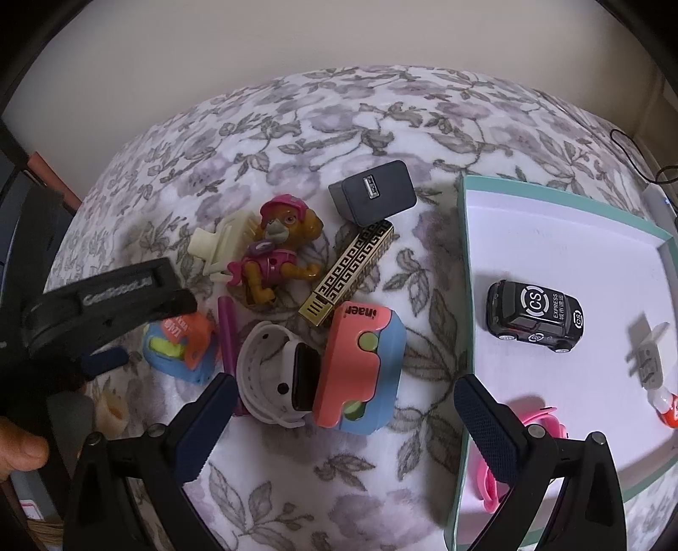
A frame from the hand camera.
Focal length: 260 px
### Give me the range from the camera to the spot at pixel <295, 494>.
Somewhere near 12.2 centimeters.

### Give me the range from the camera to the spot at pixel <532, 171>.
Somewhere near 17.1 centimeters.

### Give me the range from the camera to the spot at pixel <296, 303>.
Somewhere near 16.6 centimeters.

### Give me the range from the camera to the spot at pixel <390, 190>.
Somewhere near 13.9 centimeters.

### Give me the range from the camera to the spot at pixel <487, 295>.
Somewhere near 14.3 centimeters.

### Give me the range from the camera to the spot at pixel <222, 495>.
Somewhere near 12.5 centimeters.

